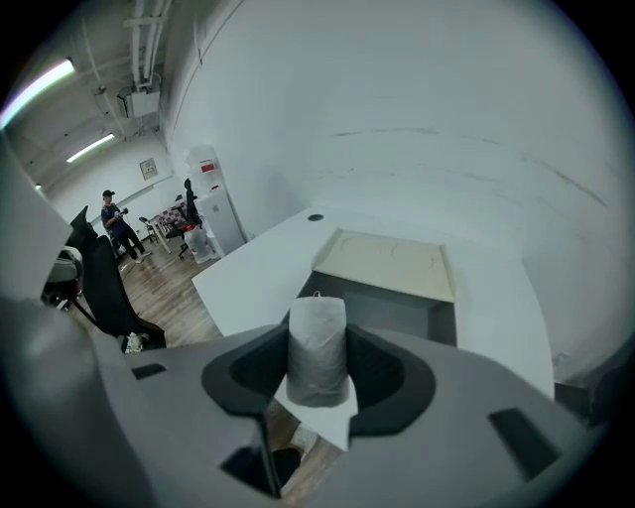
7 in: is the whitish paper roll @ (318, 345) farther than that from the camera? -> no
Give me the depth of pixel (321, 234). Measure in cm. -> The camera is 47.7 cm from pixel (321, 234).
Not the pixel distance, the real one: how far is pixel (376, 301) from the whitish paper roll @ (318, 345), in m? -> 0.194 m or so.
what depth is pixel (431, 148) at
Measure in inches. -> Its depth is about 12.1 in.
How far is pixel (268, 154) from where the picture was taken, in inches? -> Approximately 27.5 in.
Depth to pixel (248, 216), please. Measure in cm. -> It's roughly 121.4 cm from the lens.
